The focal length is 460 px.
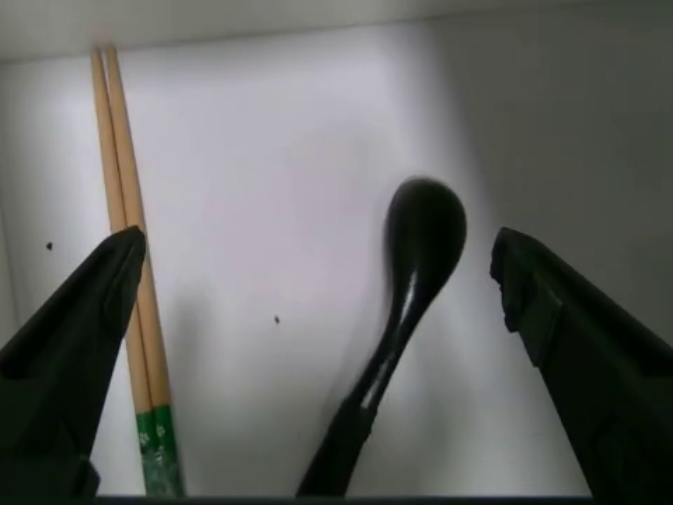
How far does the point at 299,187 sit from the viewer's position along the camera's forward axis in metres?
0.207

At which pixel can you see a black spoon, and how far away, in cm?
(411, 282), 19.5 cm

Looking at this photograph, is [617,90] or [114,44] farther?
[617,90]

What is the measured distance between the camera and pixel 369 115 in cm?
21.7

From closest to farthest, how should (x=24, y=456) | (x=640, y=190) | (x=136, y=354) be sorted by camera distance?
(x=24, y=456)
(x=136, y=354)
(x=640, y=190)

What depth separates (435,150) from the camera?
0.728 feet

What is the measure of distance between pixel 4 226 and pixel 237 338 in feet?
0.356

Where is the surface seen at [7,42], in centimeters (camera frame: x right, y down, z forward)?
(-13.8, -8.8, 17.8)

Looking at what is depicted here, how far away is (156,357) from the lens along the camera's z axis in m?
0.182

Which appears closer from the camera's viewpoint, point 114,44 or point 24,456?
point 24,456

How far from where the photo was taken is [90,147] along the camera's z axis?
18.9 cm

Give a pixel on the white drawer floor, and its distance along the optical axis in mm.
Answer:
(262,128), 207 mm

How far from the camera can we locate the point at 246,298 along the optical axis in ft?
0.639

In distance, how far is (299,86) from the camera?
0.213m

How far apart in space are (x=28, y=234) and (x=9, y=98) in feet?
0.201

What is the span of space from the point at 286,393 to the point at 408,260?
76 millimetres

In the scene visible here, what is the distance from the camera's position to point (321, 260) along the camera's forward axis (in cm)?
20.4

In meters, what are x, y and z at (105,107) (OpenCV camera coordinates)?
(-0.101, -0.064, 0.192)

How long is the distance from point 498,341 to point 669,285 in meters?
0.095
